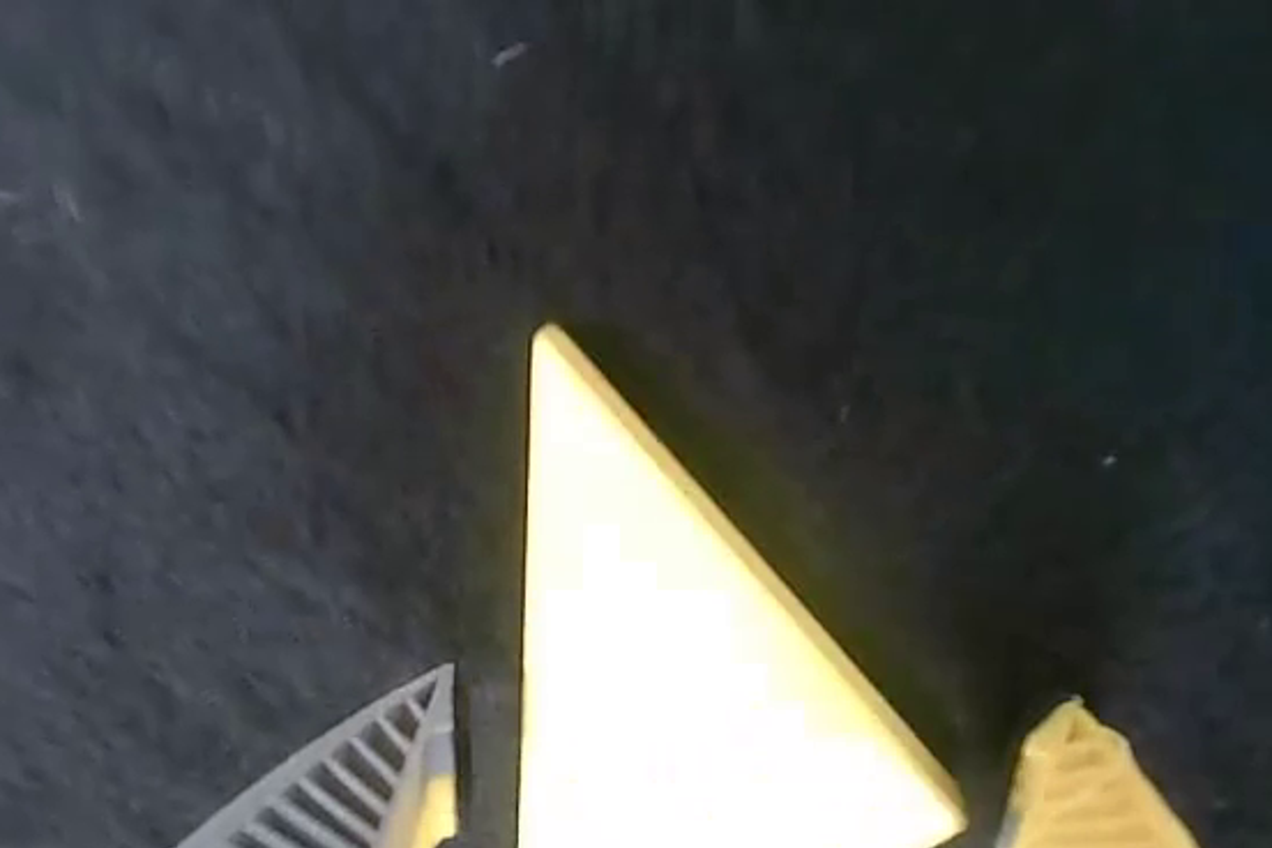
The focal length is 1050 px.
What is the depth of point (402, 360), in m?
0.11
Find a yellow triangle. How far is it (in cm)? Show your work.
Location: (662, 738)
Edge pixels: (522, 700), (893, 710)
Span in the image = sqrt((893 - 522)**2 + (710 - 700)**2) = 371 px
Real span ~ 3.9 cm
Depth = focal length * real span / span in the image = 1050 * 3.9 / 371 = 11.0 cm
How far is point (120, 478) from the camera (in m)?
0.12
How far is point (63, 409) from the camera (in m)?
0.12
